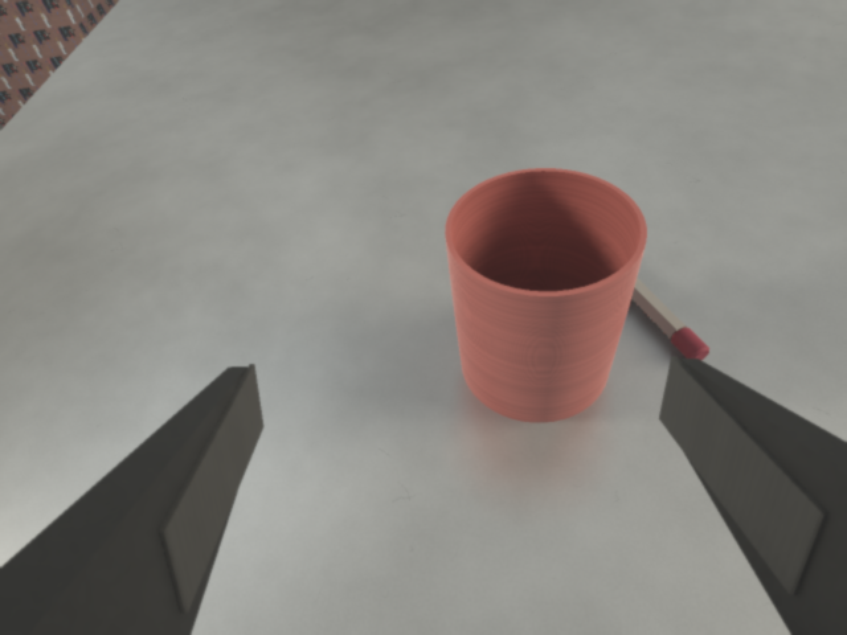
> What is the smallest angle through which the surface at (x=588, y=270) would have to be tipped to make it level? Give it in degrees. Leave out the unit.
89
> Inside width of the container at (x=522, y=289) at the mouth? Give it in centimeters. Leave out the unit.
5.9
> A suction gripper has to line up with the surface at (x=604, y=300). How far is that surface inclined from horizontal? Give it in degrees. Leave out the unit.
90
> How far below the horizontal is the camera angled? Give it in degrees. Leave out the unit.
48
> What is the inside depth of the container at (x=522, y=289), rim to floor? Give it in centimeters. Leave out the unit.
6.9
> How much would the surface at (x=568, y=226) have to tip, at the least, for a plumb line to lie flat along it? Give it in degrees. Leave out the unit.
1
